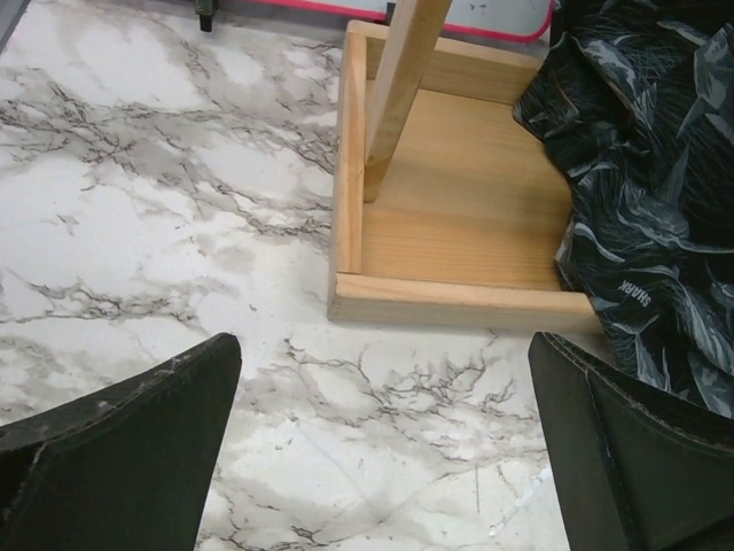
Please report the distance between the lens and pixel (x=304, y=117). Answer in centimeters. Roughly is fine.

42 cm.

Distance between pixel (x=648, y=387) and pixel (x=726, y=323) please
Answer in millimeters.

326 mm.

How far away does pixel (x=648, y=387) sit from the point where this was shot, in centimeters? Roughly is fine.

10 cm.

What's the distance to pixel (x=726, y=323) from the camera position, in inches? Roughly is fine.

14 in.

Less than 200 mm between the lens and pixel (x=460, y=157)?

No.

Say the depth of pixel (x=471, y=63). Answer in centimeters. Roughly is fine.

42 cm.

